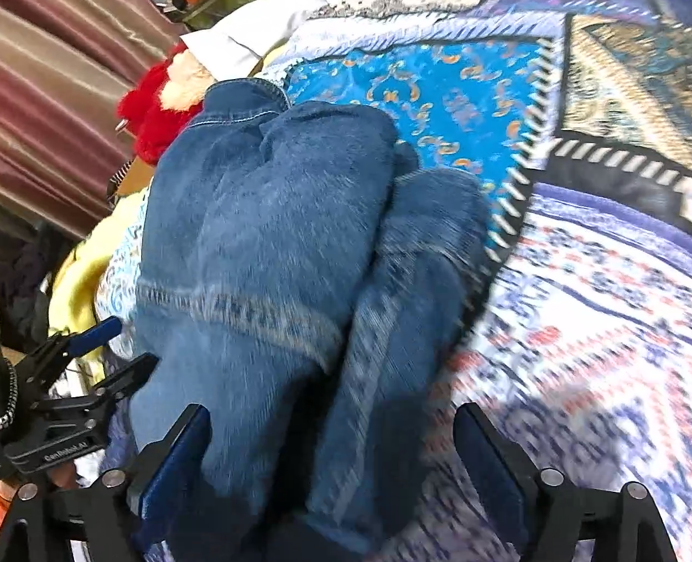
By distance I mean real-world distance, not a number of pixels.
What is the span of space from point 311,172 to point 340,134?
3.0cm

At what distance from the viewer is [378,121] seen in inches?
6.65

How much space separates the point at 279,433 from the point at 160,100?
0.567 meters

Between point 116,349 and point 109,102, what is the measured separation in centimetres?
152.8

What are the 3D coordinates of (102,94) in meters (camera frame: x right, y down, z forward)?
(-1.117, -0.915, 1.110)

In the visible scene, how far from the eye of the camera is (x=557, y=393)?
11.8 centimetres

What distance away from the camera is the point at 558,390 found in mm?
117

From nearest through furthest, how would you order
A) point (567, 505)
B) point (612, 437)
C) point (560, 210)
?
point (567, 505) < point (612, 437) < point (560, 210)

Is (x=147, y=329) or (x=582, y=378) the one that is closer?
(x=582, y=378)

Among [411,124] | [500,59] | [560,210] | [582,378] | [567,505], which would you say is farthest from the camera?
[411,124]

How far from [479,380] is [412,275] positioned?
2.49 inches

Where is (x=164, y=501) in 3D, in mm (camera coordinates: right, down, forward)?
(-45, 54, 63)

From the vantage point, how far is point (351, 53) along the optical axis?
28.7cm

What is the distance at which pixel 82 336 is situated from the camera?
0.230 metres

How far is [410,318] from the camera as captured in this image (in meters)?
0.114

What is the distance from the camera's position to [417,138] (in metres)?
0.233

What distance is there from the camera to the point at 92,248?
1.007ft

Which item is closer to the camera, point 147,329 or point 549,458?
point 549,458

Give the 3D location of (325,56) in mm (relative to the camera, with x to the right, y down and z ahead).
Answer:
(-19, -244, 310)

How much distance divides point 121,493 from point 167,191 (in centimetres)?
24.2

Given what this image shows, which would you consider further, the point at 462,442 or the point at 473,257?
the point at 473,257

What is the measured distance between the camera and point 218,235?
0.512 ft

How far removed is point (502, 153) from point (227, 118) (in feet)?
0.686
